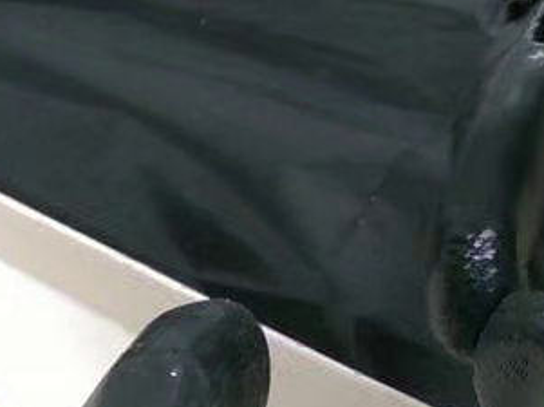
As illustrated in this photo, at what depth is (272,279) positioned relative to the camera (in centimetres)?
23.0

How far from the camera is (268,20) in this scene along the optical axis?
14.39 inches

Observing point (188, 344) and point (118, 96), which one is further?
point (118, 96)

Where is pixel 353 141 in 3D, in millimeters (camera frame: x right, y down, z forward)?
(31, -23, 282)

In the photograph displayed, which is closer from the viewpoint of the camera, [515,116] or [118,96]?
[515,116]

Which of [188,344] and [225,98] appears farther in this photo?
[225,98]

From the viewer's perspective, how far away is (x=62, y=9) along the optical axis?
1.252 feet

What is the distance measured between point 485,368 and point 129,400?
0.157ft

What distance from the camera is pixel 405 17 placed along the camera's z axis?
1.171 ft

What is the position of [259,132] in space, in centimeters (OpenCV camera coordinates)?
(-0.5, -2.7, 29.0)

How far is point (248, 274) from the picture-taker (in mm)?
233

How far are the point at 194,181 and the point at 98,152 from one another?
1.73 inches

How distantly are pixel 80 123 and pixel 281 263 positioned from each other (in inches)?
4.60

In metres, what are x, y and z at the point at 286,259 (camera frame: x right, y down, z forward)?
(0.005, 0.018, 0.236)

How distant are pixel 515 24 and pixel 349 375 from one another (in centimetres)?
9.3

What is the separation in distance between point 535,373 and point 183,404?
0.038 metres

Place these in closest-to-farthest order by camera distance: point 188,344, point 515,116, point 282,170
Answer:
point 188,344, point 515,116, point 282,170

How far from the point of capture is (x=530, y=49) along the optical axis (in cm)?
13.6

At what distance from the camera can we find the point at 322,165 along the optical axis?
271 millimetres

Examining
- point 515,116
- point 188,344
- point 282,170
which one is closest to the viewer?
point 188,344

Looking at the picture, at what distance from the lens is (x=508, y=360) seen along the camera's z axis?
85mm

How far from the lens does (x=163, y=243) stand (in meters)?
0.248

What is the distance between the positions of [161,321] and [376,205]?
0.568 feet
